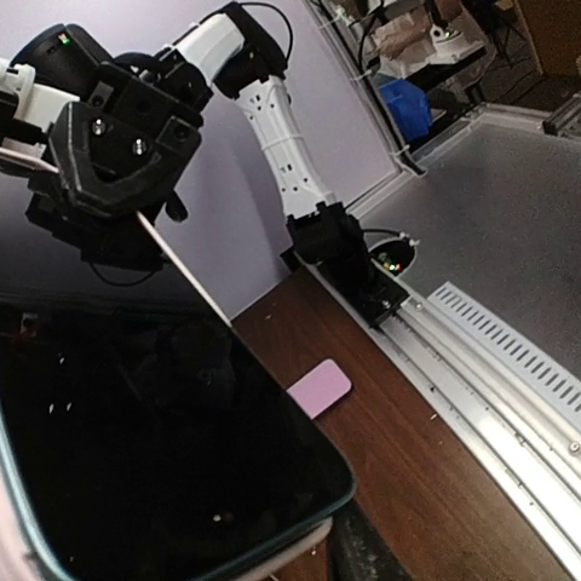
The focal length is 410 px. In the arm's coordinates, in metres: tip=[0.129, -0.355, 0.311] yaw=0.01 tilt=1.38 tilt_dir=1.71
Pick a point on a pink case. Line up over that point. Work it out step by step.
Pink case: at (323, 386)
Spot straight below the gripper: (270, 514)
Error right in the image ~ -0.114 m (measured in the arm's xy plane; from this camera angle, the point appears right of the landing spot)
Error up in the image ~ 0.299 m
Image right, in the arm's axes = (cos(yaw), sin(yaw)) = (cos(0.01), sin(0.01)) = (1.000, 0.010)
Image up, in the arm's axes = (-sin(yaw), cos(yaw)) = (-0.010, 1.000)
Move = error right * image right + error up * image up = -0.114 * (1.000, 0.010) + 0.299 * (-0.010, 1.000) = (-0.117, 0.298) m
New position = tip + move = (0.129, -0.355) + (-0.117, 0.298) = (0.012, -0.057) m
Length of the move = sqrt((-0.117)**2 + 0.298**2) = 0.320 m
Lined up to begin with (within 0.02 m)? 0.320 >= 0.02, so no
